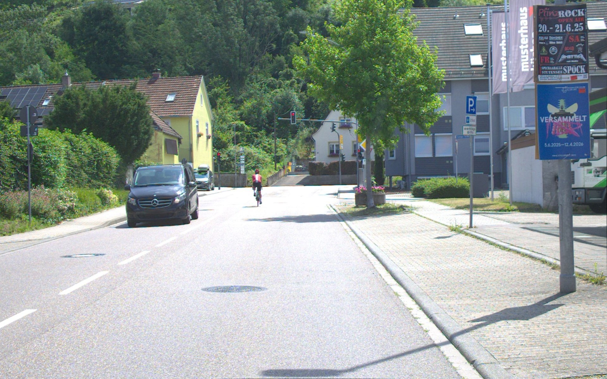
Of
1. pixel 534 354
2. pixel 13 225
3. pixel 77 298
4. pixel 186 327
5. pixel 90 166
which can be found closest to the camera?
pixel 534 354

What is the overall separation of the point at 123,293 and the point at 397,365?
18.3 ft

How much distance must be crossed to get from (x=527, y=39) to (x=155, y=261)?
20.9 m

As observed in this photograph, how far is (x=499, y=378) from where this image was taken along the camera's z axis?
7925mm

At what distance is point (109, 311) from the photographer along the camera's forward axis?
11.7 m

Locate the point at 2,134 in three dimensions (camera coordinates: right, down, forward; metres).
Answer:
(-8.66, -1.47, 31.37)

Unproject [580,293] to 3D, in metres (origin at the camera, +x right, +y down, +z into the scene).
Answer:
(3.13, 1.21, 12.15)

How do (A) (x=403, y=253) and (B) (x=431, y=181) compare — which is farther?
(B) (x=431, y=181)

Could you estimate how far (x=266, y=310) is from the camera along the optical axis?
1180 centimetres

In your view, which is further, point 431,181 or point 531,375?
point 431,181

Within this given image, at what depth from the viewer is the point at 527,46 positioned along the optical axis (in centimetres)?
3557

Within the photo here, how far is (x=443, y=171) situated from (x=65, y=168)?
3670 centimetres

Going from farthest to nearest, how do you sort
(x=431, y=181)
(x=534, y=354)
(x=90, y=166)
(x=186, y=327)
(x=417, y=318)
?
(x=431, y=181)
(x=90, y=166)
(x=417, y=318)
(x=186, y=327)
(x=534, y=354)

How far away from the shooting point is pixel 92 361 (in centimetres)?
875

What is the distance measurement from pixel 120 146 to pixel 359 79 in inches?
796

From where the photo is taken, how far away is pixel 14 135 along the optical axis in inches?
1267

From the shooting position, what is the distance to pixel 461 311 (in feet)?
38.0

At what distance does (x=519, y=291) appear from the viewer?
514 inches

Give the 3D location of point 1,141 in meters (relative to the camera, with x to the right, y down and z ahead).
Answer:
(-8.68, -1.25, 31.31)

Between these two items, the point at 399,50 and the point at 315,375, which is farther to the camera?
the point at 399,50

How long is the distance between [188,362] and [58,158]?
29857 millimetres

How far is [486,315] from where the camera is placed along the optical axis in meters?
11.1

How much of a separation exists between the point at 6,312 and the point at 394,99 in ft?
83.0
